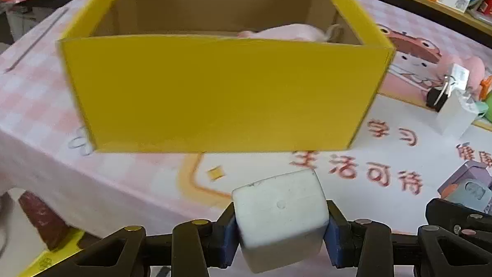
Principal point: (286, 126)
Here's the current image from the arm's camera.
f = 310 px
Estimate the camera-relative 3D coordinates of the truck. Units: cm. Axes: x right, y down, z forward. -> [11.9, 3.6, 16.1]
